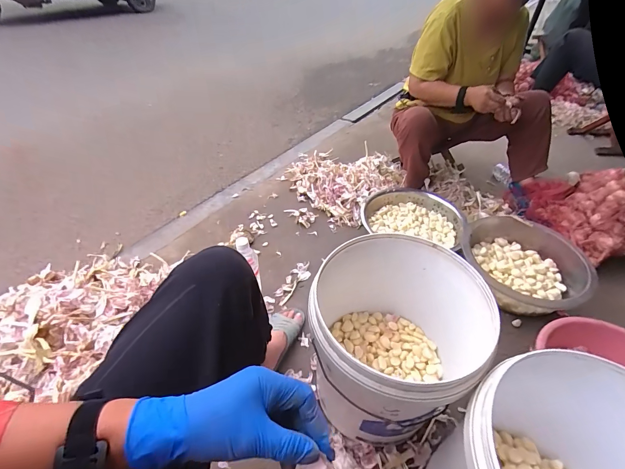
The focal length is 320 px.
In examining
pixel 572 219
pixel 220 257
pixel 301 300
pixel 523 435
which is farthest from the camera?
pixel 572 219

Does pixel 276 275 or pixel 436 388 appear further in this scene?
pixel 276 275

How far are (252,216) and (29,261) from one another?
0.698 metres

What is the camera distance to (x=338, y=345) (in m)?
0.476

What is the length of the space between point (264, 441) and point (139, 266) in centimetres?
88.3

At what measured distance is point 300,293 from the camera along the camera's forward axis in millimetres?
973

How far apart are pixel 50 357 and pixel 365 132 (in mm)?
1610

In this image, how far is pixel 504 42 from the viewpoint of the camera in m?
1.009

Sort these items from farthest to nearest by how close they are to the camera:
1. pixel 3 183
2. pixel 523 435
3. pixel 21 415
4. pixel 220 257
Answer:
pixel 3 183 > pixel 523 435 > pixel 220 257 > pixel 21 415

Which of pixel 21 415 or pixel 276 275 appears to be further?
pixel 276 275

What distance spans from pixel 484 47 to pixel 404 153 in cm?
39.4

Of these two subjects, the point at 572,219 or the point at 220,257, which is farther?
the point at 572,219

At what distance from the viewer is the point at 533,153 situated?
117.8 cm

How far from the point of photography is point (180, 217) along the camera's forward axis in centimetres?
119.5

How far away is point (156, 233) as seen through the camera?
1116 millimetres

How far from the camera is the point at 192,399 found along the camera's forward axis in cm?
27.7

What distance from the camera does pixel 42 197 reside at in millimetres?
1186

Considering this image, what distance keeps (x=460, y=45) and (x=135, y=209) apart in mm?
1286

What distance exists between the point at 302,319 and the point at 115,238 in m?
0.704

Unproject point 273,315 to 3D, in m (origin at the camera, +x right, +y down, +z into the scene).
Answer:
(-0.108, 0.220, 0.869)

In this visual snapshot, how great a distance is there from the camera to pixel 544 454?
0.599m

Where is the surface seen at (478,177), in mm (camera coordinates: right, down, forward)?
(758, -260, 1454)

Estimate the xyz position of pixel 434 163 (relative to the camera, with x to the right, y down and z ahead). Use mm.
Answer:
(547, -319, 1426)
